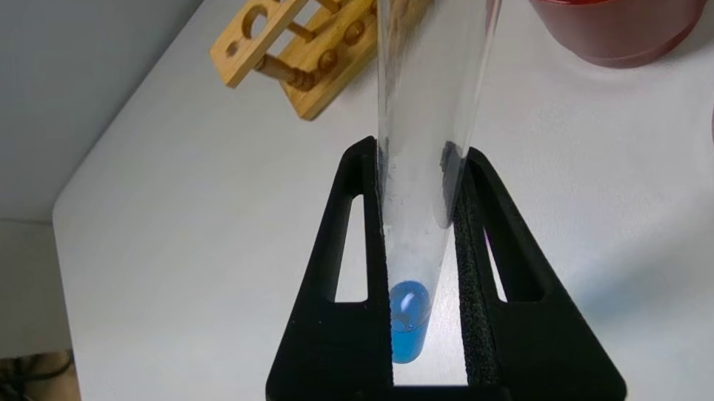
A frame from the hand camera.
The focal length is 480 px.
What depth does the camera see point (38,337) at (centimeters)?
89 centimeters
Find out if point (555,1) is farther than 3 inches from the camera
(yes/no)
yes
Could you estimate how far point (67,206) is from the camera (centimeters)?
62 centimeters
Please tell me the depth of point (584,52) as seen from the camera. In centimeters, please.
23 centimeters
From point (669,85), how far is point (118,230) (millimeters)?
529 millimeters
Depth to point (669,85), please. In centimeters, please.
24 centimeters
